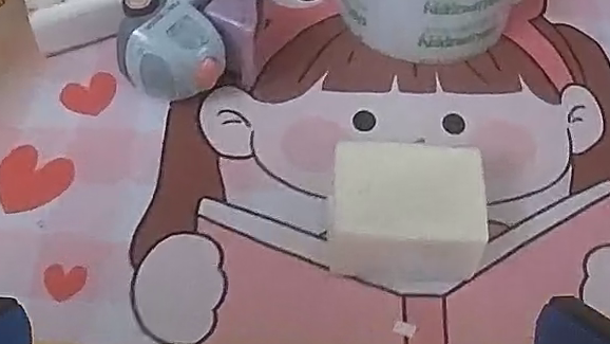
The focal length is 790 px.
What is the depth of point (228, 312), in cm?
26.8
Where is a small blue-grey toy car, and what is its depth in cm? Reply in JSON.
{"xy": [178, 36], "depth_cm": 30.5}
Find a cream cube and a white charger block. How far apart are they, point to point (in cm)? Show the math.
Cream cube: pixel (410, 221), depth ≈ 25.7 cm
White charger block: pixel (74, 2), depth ≈ 33.6 cm
Difference across the image ≈ 15.8 cm
Depth difference = 33.6 - 25.7 = 7.9 cm
Distance = sqrt(difference across the image^2 + depth difference^2) = sqrt(15.8^2 + 7.9^2) = 17.7 cm
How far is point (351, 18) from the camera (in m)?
0.347
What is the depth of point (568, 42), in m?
0.346
